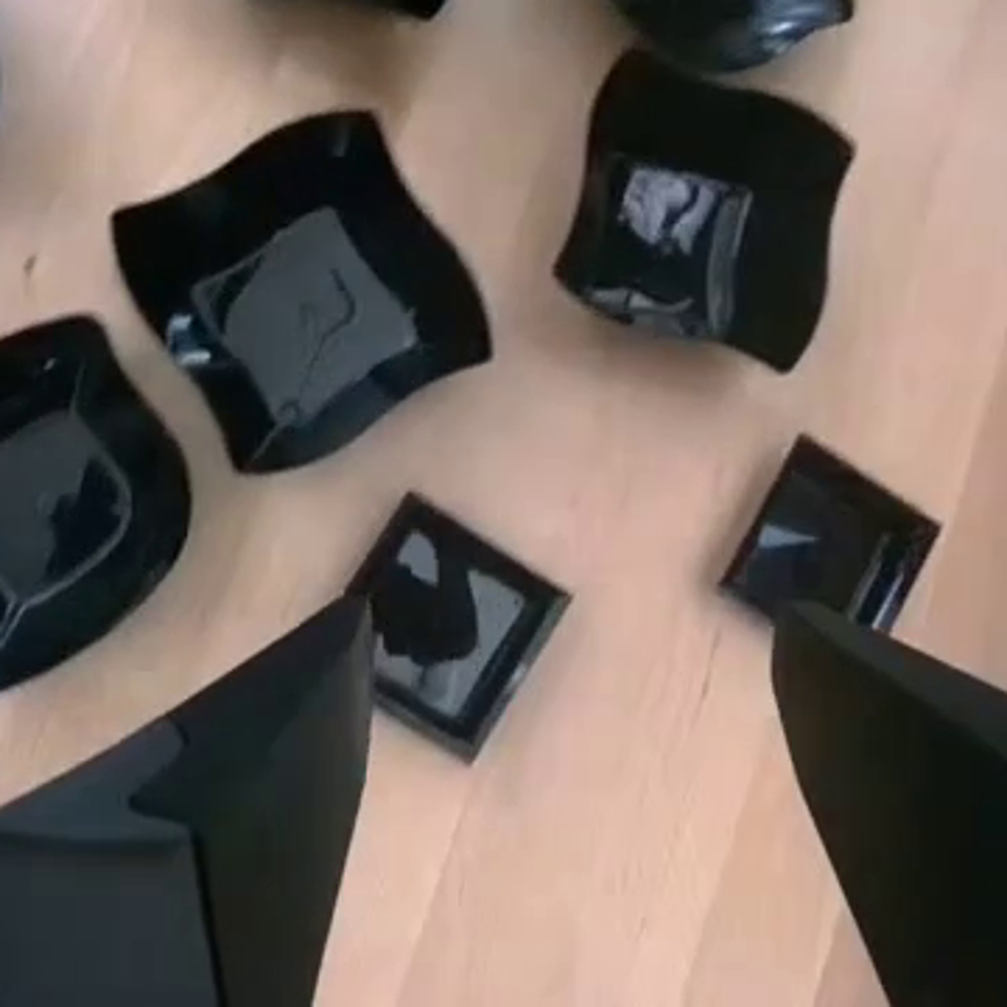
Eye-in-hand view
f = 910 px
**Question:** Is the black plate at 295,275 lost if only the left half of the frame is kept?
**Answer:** no

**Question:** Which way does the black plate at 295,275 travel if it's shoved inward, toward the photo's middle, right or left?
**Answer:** right

